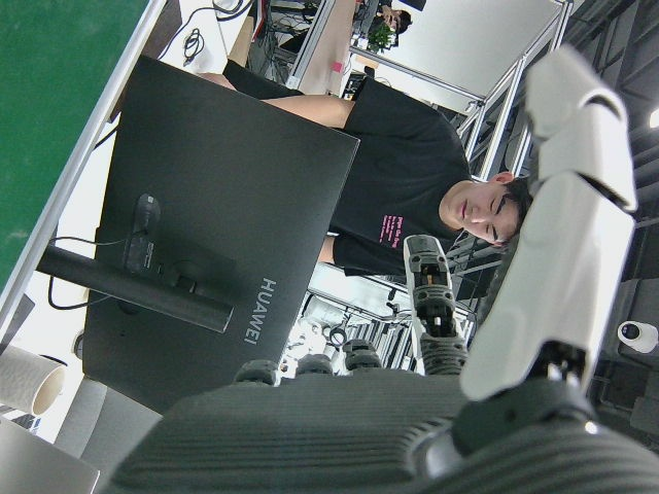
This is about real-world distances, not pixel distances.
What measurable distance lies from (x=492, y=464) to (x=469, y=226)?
46.57 inches

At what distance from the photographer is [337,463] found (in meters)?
0.07

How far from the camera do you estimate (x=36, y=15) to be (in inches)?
7.67

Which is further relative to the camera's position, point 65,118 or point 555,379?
point 65,118

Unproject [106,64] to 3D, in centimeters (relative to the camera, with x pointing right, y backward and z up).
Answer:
(-12.0, -25.6, 10.0)

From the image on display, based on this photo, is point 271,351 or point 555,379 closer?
point 555,379

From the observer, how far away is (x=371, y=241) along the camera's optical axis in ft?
4.34

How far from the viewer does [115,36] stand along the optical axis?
254mm

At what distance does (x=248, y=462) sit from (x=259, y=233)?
57.2cm

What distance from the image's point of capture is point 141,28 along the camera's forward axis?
275mm

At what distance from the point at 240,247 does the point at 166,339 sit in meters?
0.20

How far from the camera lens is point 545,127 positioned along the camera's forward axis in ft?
0.30

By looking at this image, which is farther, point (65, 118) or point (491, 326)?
point (65, 118)

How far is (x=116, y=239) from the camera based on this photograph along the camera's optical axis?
0.69 m

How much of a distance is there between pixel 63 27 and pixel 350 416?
0.723ft

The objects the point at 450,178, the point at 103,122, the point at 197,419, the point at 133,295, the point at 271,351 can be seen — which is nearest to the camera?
the point at 197,419

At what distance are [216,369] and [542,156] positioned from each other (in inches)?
27.18

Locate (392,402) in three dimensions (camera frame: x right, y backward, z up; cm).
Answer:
(1.1, -8.6, -2.7)

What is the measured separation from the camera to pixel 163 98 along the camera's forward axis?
24.36 inches

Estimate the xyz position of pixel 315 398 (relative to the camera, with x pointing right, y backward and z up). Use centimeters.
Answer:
(-0.3, -8.8, -2.7)

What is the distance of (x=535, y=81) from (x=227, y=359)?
2.190 ft

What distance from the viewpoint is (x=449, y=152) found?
1.22m

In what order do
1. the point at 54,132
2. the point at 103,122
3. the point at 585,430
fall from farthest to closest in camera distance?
the point at 103,122, the point at 54,132, the point at 585,430
